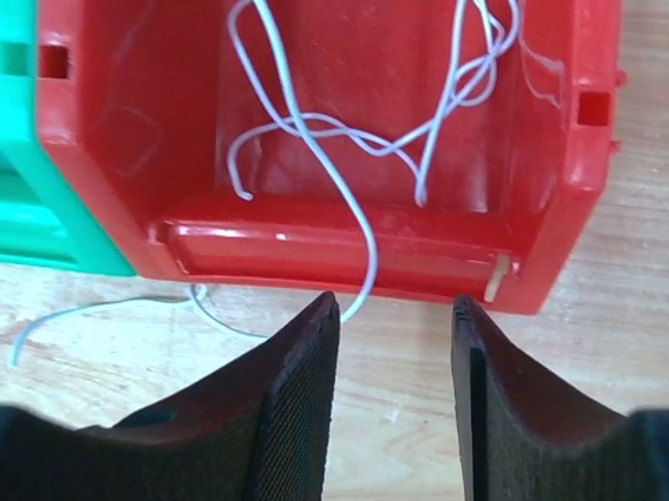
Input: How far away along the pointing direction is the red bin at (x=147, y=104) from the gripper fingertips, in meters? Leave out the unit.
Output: 0.041
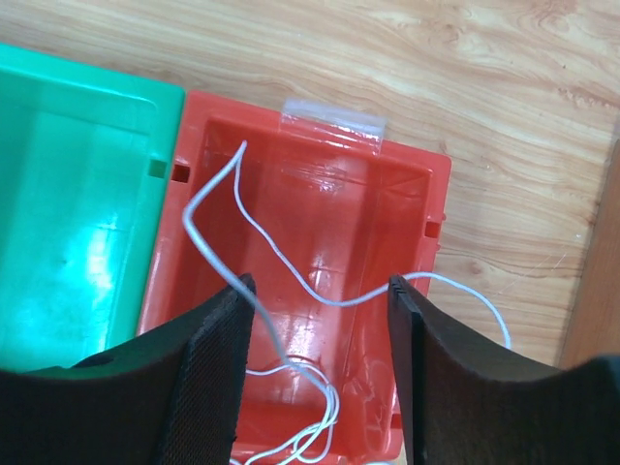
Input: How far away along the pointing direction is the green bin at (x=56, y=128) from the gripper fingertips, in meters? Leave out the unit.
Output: 0.108
